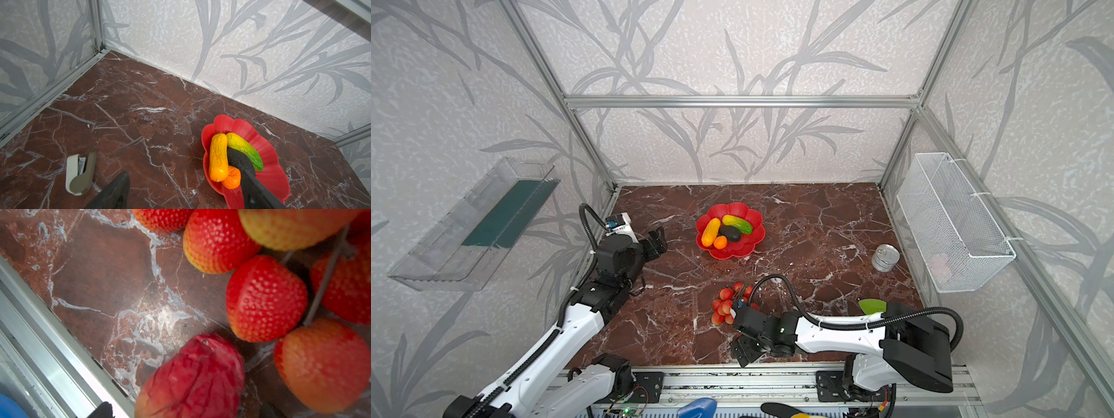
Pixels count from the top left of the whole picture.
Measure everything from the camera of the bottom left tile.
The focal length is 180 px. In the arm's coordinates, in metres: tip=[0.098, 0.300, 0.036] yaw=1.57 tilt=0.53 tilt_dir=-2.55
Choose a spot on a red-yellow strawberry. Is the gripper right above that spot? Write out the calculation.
Red-yellow strawberry: at (218, 241)
Where the gripper would land: (182, 410)
Gap right in the picture ≈ 0.019 m
Gap up in the picture ≈ 0.079 m
Picture right, in the arm's axes = (cos(yaw), sin(yaw)) = (cos(1.57), sin(1.57)) = (0.001, 1.000)
Picture up, in the arm's axes = (-sin(yaw), cos(yaw)) = (-1.000, 0.001)
Move = gap right · picture right + gap up · picture up = 0.019 · (0.001, 1.000) + 0.079 · (-1.000, 0.001) = (-0.079, 0.019) m
Goal = tip + move = (0.098, 0.300) + (-0.079, 0.019) = (0.019, 0.319) m
Length of the move = √((-0.079)² + 0.019²) = 0.081 m
Lined up (within 0.02 m)? 0.081 ≥ 0.02, so no
